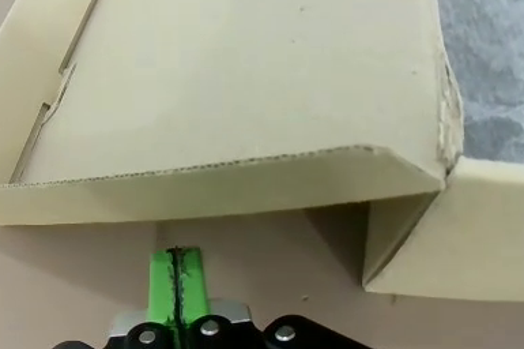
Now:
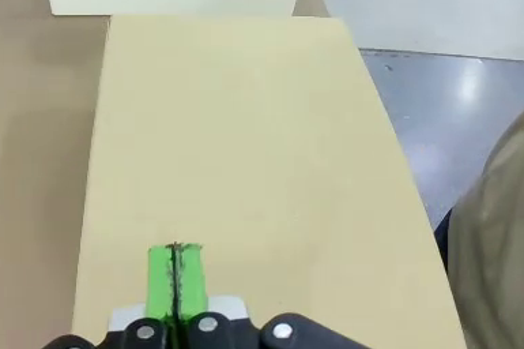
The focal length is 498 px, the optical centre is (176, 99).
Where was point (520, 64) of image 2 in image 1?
out of view
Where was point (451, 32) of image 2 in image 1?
out of view
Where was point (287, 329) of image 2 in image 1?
on the gripper
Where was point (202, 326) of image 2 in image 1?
on the gripper
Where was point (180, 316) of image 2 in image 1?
on the gripper
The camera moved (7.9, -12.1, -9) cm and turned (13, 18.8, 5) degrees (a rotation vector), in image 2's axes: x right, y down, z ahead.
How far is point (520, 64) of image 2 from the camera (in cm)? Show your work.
In image 1: out of view, so can't triangulate
Depth by eye ≈ 221.3 cm
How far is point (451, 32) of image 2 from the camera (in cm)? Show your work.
In image 1: out of view, so can't triangulate
Depth by eye ≈ 238.4 cm
